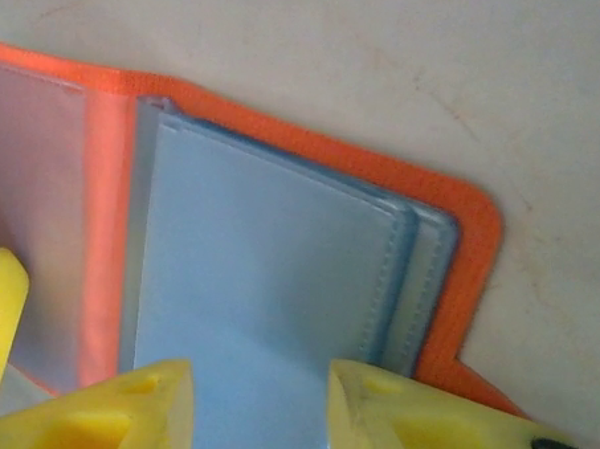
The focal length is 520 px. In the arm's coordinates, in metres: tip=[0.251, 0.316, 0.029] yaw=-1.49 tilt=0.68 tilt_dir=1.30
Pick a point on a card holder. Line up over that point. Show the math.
Card holder: at (276, 257)
Where the gripper would land: (293, 358)
Offset right in the image ~ -0.004 m
Offset up in the image ~ 0.020 m
Image right, in the arm's axes = (cos(yaw), sin(yaw)) = (cos(-1.49), sin(-1.49)) = (0.081, -0.997)
Image up, in the arm's axes = (-sin(yaw), cos(yaw)) = (0.997, 0.081)
Move = offset right * image right + offset up * image up = -0.004 * (0.081, -0.997) + 0.020 * (0.997, 0.081) = (0.020, 0.006) m
Goal = tip + move = (0.251, 0.316) + (0.020, 0.006) = (0.271, 0.322) m
Length of the move = sqrt(0.020**2 + 0.006**2) = 0.021 m
Lined up already (within 0.02 m)? 0.021 >= 0.02, so no
